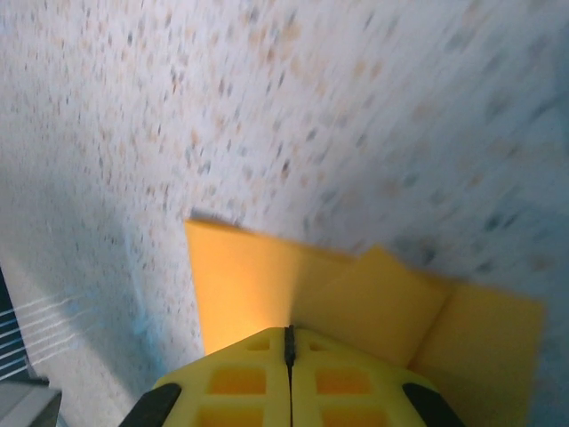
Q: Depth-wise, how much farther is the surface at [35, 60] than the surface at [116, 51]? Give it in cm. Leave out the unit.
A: 6.0
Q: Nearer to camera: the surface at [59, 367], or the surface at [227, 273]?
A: surface at [227, 273]
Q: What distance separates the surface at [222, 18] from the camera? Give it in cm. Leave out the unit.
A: 8.3
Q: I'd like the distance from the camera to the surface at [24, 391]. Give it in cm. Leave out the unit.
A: 13.4
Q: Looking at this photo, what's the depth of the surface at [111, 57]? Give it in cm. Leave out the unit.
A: 12.6
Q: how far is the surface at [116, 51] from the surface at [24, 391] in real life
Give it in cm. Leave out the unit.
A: 13.4
